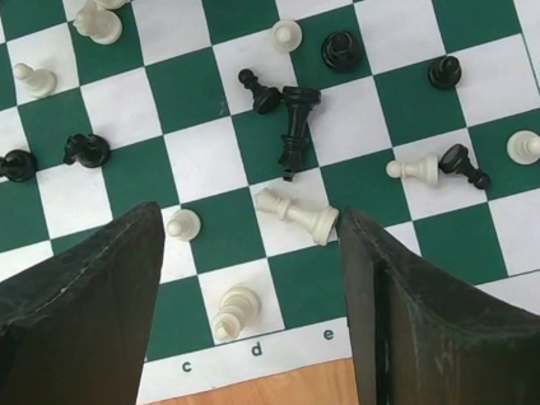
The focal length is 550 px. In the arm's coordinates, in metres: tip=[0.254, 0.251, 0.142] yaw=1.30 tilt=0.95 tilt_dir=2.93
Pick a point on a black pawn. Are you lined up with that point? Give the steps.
Black pawn: pixel (454, 164)
Going straight down, the gripper lands at: (283, 205)
Offset right in the image ~ 0.081 m
Offset up in the image ~ 0.018 m
Image right, in the arm's axes = (cos(yaw), sin(yaw)) = (cos(1.30), sin(1.30)) = (0.267, 0.964)
Image up, in the arm's axes = (-sin(yaw), cos(yaw)) = (-0.964, 0.267)
Move = offset right * image right + offset up * image up = 0.081 * (0.267, 0.964) + 0.018 * (-0.964, 0.267) = (0.004, 0.083) m
New position = tip + move = (0.254, 0.251) + (0.004, 0.083) = (0.258, 0.334) m
Distance to move = sqrt(0.004**2 + 0.083**2) = 0.083 m
Lined up (within 0.02 m)? 0.083 >= 0.02, so no
